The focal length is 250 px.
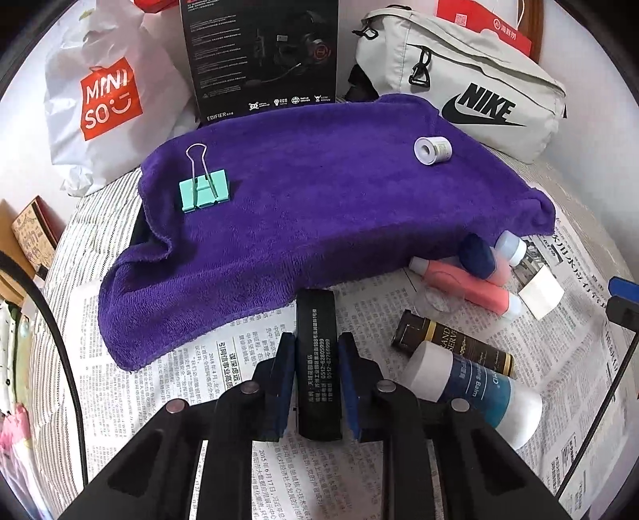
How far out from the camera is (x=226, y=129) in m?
0.215

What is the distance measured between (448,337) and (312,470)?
0.097 m

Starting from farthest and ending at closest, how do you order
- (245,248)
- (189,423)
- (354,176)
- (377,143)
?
(377,143)
(354,176)
(245,248)
(189,423)

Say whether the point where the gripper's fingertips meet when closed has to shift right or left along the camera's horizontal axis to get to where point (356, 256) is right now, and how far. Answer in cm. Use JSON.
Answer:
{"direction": "right", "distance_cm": 2.1}

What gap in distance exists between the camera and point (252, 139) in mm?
227

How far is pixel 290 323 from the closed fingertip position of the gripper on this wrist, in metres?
0.018

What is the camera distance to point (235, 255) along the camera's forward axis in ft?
0.506

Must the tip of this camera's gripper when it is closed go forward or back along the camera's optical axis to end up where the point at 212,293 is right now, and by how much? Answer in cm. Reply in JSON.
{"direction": "back", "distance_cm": 1.8}

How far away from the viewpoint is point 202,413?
0.220 feet

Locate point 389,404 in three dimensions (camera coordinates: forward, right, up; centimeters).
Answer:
(6.7, 2.3, -3.9)

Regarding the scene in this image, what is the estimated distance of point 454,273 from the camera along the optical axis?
0.445ft

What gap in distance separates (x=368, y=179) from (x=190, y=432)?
0.689 feet

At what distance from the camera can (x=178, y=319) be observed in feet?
0.376

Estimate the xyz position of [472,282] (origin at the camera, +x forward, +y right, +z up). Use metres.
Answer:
(0.132, 0.099, -0.002)

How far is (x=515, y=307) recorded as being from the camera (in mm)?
122

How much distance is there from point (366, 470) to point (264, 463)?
0.048 m

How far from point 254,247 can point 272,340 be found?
0.063m

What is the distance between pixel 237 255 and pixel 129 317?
0.079m

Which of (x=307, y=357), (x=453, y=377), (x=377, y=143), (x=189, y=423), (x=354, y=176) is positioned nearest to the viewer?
(x=189, y=423)

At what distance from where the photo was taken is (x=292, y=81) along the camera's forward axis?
270 millimetres

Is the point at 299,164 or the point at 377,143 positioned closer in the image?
the point at 299,164

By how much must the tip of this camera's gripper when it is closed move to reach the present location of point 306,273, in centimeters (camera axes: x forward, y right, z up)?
(-0.9, -0.4, 3.7)

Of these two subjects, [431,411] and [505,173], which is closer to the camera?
[431,411]

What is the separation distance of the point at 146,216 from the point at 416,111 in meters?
0.320

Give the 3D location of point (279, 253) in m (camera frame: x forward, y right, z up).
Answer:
(0.113, -0.017, 0.012)

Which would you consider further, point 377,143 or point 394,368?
point 377,143

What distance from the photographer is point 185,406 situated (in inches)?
2.49
